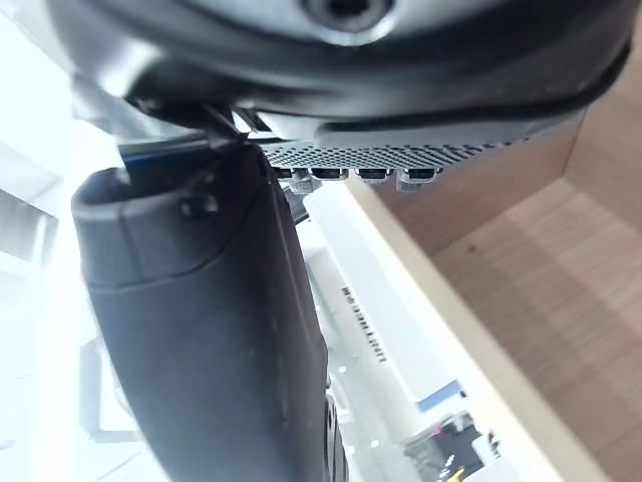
Report the depth value at pixel (397, 91). In cm, please. A rough figure will do.

5

Report the depth value at pixel (116, 206). In cm, please. A rough figure will do.

4

Report the depth value at pixel (512, 272). In cm, please. A rough figure will do.

38

Report the depth value at pixel (254, 462). In cm, please. A rough figure will do.

6

